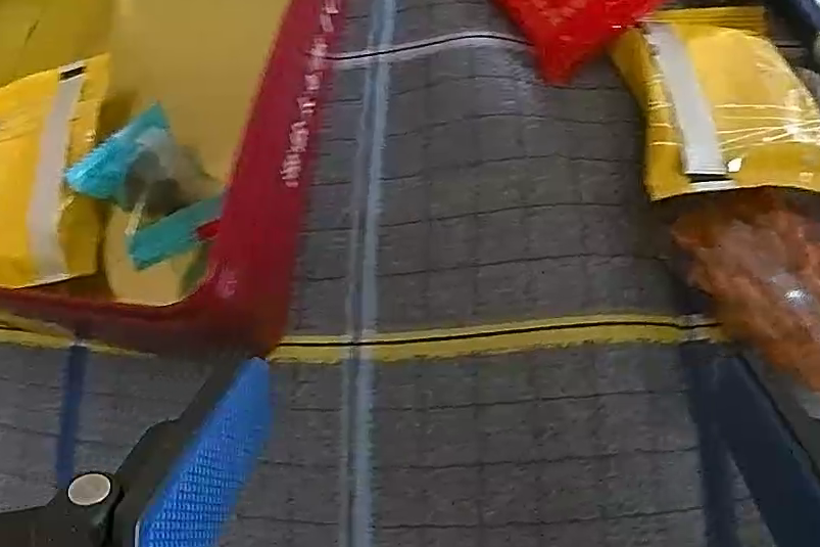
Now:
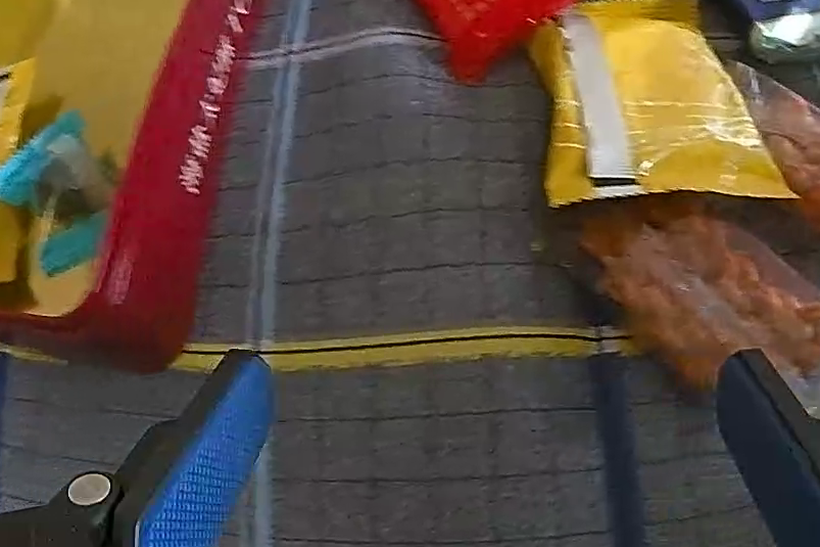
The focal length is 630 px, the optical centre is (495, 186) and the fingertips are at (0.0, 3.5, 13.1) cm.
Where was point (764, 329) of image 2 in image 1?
out of view
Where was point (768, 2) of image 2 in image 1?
out of view
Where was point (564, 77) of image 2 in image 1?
[654, 80]
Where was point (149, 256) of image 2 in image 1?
[255, 248]
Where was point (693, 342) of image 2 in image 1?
[781, 328]
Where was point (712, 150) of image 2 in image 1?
[791, 150]
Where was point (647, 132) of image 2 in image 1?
[734, 132]
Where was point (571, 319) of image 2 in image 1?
[667, 308]
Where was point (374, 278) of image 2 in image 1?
[474, 270]
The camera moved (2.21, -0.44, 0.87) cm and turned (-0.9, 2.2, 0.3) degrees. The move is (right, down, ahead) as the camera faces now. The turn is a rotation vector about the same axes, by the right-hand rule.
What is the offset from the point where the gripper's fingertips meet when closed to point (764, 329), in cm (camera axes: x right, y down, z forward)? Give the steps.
Same point in image 1: out of view, so can't triangulate
Depth: about 15.5 cm
Right of the camera: about 7.2 cm
Down from the camera: about 3.8 cm
From the fingertips = (right, down, depth) - fingertips = (7.2, 3.8, 15.5) - (0.0, 3.5, 13.1) = (7.2, 0.3, 2.4) cm
Between the fingers? no
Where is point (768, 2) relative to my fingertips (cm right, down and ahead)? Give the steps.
Same point in image 1: out of view, so can't triangulate
Depth: about 21.6 cm
Right of the camera: about 10.3 cm
Down from the camera: about -7.0 cm
From the fingertips = (right, down, depth) - fingertips = (10.3, -7.0, 21.6) - (0.0, 3.5, 13.1) = (10.3, -10.5, 8.5) cm
Between the fingers? no
